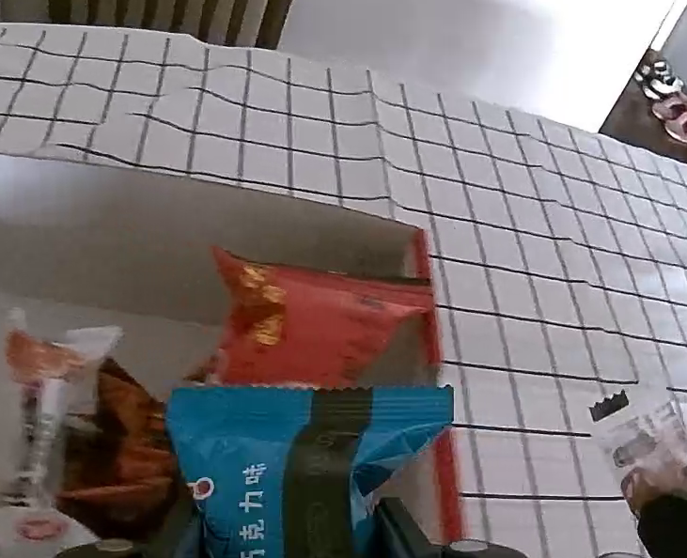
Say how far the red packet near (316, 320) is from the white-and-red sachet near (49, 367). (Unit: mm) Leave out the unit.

114

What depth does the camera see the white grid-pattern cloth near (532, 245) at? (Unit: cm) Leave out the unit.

55.9

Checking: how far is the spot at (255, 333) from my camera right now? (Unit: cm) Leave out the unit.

28.9

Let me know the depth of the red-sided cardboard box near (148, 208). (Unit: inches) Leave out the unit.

13.6

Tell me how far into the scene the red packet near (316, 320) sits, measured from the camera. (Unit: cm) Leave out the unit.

28.8

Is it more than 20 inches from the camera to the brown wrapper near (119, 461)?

nope

